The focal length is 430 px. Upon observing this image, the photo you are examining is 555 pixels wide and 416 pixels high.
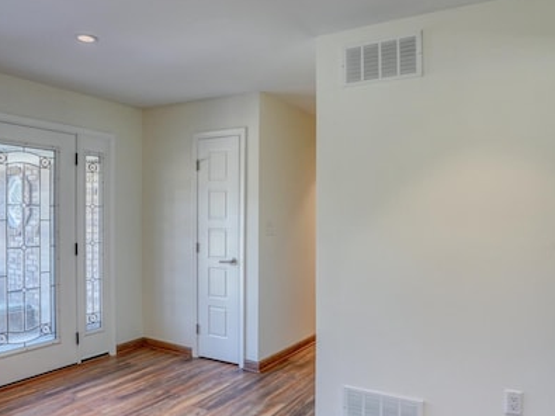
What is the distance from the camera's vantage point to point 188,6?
94.2 inches

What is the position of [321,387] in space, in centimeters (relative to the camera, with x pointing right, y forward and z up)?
(28, 277, -116)

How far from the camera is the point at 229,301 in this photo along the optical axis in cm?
411

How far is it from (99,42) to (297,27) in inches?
51.5

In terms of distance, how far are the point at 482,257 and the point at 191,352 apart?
10.1 ft

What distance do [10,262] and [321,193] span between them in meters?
2.66

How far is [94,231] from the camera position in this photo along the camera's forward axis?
14.0 feet

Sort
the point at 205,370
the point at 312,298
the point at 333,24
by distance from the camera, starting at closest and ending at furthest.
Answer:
1. the point at 333,24
2. the point at 205,370
3. the point at 312,298

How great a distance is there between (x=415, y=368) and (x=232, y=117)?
2.74 m

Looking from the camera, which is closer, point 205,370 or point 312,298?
point 205,370

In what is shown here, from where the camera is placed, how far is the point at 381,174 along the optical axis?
2609 millimetres

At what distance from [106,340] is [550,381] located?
12.4 feet

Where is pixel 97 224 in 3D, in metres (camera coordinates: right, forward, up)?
(-1.78, 4.29, -0.16)

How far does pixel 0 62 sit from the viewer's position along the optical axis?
328 centimetres

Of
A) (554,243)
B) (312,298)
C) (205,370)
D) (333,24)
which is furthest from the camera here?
(312,298)

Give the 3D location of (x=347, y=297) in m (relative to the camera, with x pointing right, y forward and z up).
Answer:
(0.44, 2.70, -0.56)

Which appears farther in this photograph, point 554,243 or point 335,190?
point 335,190

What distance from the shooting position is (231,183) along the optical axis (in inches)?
163

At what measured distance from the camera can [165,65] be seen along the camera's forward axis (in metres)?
3.32

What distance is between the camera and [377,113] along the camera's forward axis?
263 centimetres

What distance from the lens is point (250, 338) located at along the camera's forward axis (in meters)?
3.99

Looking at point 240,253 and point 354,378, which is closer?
point 354,378

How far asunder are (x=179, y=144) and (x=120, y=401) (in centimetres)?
246
